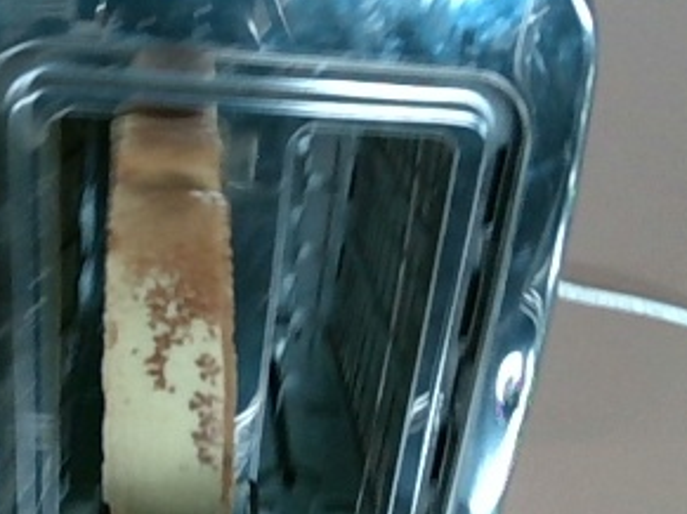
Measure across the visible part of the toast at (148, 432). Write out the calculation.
True span: about 1.9 cm
Edges: (102, 432), (232, 432)
Apparent span = 232 - 102 = 130 px
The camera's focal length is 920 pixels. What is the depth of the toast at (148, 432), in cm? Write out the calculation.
Distance = focal length * true span / apparent span = 920 * 1.9 / 130 = 13.4 cm
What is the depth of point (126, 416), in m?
0.132
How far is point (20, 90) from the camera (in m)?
0.187
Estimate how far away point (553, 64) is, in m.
0.189
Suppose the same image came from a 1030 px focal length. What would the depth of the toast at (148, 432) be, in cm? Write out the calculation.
Distance = focal length * true span / apparent span = 1030 * 1.9 / 130 = 15.1 cm
